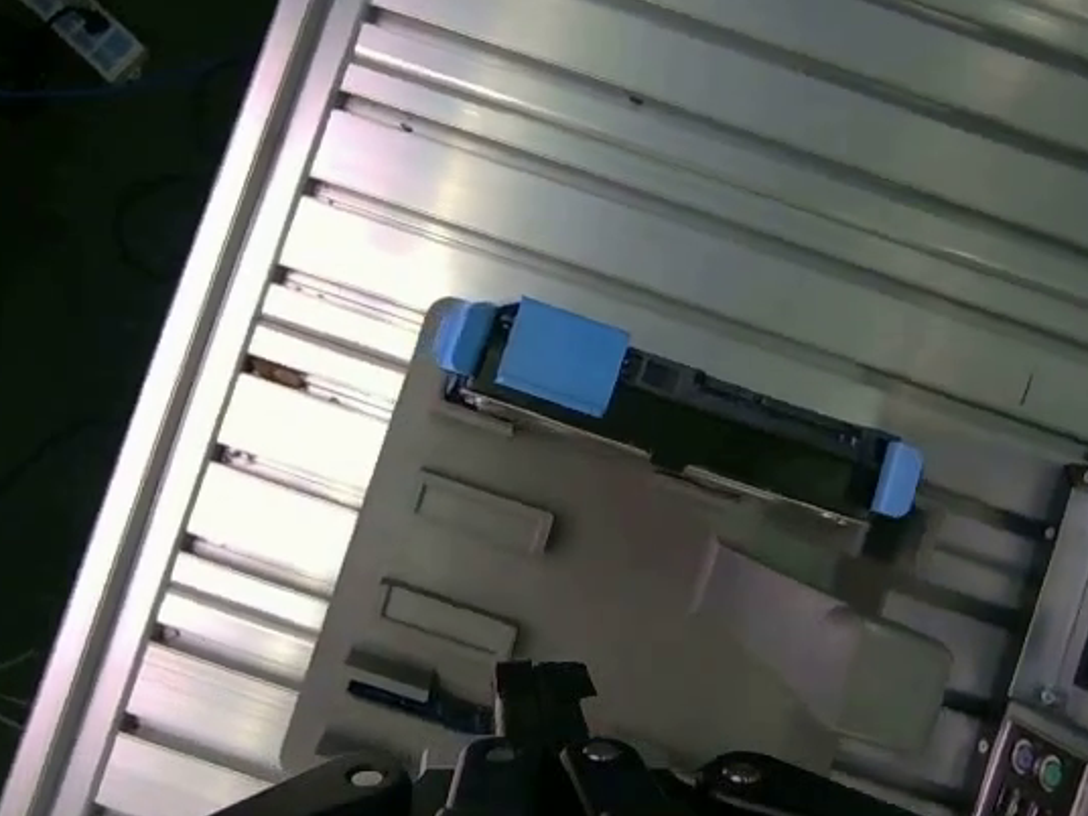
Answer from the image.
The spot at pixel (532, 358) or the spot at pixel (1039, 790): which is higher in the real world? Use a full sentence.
Of the spot at pixel (532, 358) and the spot at pixel (1039, 790), the spot at pixel (532, 358) is higher.
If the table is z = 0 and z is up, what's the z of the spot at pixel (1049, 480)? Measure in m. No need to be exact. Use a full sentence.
Relative to the table, the height of the spot at pixel (1049, 480) is 0.00 m.
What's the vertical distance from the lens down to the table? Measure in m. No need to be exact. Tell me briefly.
The camera is 0.34 m above the table.
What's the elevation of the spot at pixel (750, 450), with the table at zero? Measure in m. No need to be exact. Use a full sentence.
Relative to the table, the height of the spot at pixel (750, 450) is 0.16 m.
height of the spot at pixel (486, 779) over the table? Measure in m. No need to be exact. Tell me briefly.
The spot at pixel (486, 779) is 0.24 m above the table.
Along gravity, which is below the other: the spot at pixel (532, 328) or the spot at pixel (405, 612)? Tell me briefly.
The one that's lower is the spot at pixel (405, 612).
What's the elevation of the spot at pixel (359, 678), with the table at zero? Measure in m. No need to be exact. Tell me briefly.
The spot at pixel (359, 678) is 0.03 m above the table.
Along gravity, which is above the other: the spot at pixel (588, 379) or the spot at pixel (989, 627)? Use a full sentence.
Of the spot at pixel (588, 379) and the spot at pixel (989, 627), the spot at pixel (588, 379) is higher.
